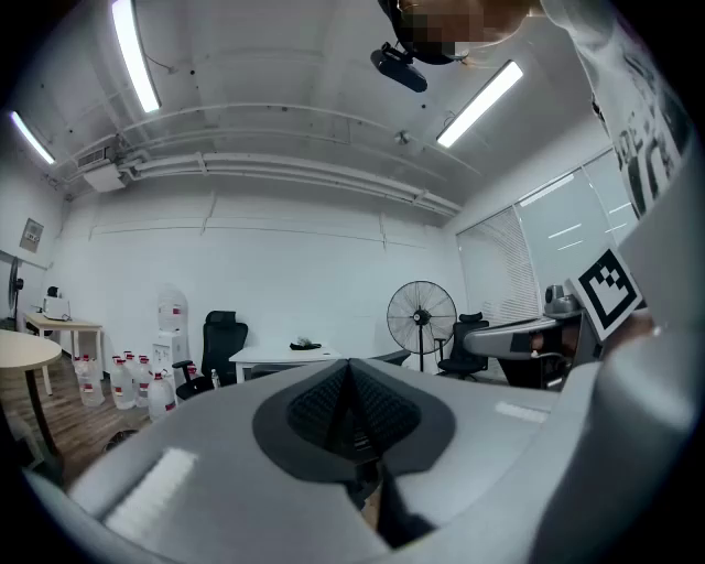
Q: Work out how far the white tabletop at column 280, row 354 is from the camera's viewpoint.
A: Approx. 1.31m
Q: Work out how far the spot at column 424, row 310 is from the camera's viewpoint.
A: Approx. 1.68m
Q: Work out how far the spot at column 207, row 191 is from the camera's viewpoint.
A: Approx. 1.70m
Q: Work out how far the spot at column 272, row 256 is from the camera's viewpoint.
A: Approx. 1.83m
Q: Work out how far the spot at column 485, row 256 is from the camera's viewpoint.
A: Approx. 2.08m
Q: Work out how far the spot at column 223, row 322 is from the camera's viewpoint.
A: Approx. 1.38m
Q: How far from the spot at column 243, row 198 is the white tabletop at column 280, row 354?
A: Approx. 1.99m
